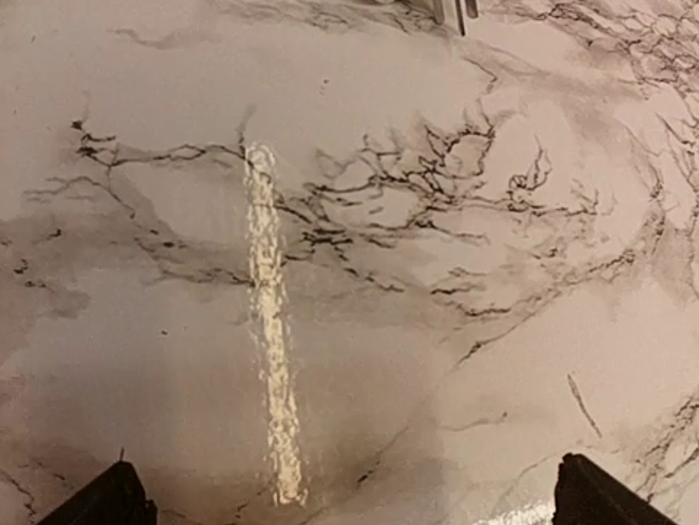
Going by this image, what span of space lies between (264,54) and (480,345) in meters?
0.121

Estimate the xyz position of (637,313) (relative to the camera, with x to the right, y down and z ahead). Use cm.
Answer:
(11.8, 2.2, 17.8)

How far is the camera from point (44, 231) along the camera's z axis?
12.0cm

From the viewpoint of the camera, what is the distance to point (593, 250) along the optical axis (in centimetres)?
17.8

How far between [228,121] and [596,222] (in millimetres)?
146

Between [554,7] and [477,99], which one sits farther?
[554,7]

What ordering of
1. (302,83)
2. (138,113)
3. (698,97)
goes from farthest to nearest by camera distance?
(698,97), (302,83), (138,113)

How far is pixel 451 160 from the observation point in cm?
16.7

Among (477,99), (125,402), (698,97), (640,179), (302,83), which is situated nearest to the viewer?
(125,402)

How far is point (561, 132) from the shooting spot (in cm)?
19.0

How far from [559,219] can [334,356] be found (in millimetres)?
103

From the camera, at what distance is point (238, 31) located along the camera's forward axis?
0.511 feet

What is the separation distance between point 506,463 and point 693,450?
10.8 cm

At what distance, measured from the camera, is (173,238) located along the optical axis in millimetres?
131

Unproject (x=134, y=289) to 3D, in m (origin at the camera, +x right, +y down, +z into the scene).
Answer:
(-0.058, 0.008, 0.125)

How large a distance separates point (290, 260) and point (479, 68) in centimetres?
11.4

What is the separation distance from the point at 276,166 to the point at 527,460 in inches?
4.91

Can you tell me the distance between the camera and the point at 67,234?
0.401 ft

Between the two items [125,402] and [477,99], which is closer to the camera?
[125,402]

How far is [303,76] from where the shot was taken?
15.9cm

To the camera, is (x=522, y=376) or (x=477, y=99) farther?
(x=477, y=99)

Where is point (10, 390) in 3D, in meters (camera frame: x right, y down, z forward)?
(-0.090, 0.035, 0.107)

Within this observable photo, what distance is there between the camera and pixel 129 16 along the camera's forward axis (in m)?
0.145
